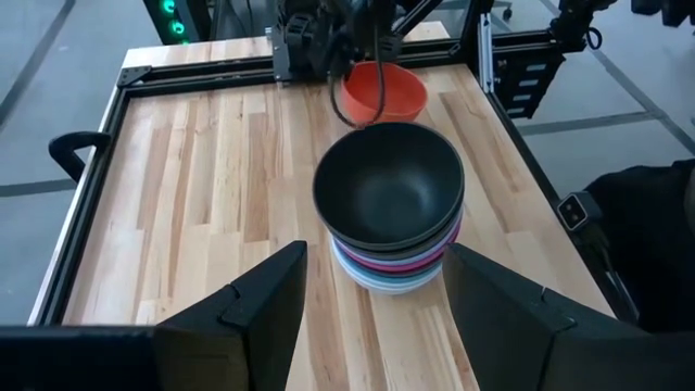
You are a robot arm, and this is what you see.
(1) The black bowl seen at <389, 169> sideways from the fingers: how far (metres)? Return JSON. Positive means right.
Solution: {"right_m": 0.034}
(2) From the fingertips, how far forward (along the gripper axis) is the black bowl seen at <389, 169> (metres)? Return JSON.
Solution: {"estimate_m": 0.292}
